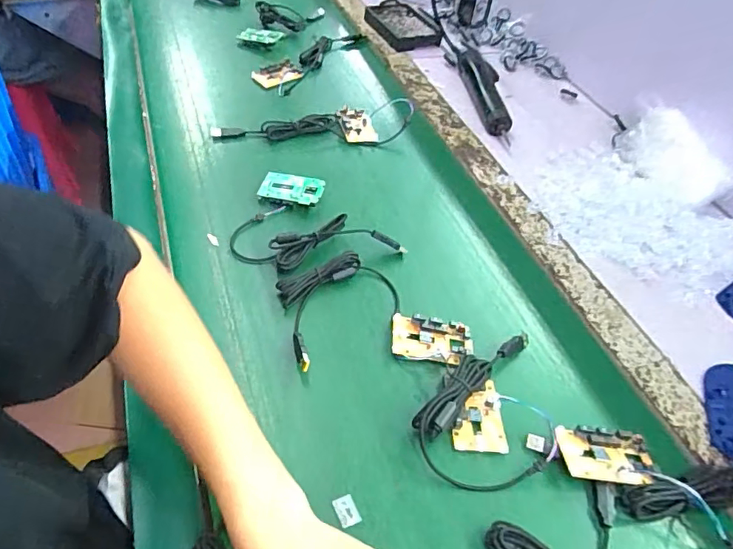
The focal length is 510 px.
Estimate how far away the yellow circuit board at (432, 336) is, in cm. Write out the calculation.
Opposite edges: (390, 335), (473, 346)
True span ≈ 8.1 cm
Span in the image = √((473 − 390)² + (346 − 335)²) = 84 px
Depth = focal length × true span ÷ span in the image = 510 × 8.1 ÷ 84 = 49.2 cm
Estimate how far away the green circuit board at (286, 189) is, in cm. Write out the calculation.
Opposite edges: (259, 185), (323, 195)
True span ≈ 7.9 cm
Span in the image = √((323 − 259)² + (195 − 185)²) = 65 px
Depth = focal length × true span ÷ span in the image = 510 × 7.9 ÷ 65 = 62.0 cm
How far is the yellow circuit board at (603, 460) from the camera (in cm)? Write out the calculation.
Opposite edges: (557, 452), (653, 463)
True span ≈ 8.0 cm
Span in the image = √((653 − 557)² + (463 − 452)²) = 97 px
Depth = focal length × true span ÷ span in the image = 510 × 8.0 ÷ 97 = 42.1 cm
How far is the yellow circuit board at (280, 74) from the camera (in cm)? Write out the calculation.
Opposite edges: (255, 83), (299, 68)
True span ≈ 7.5 cm
Span in the image = √((299 − 255)² + (83 − 68)²) = 46 px
Depth = focal length × true span ÷ span in the image = 510 × 7.5 ÷ 46 = 83.2 cm
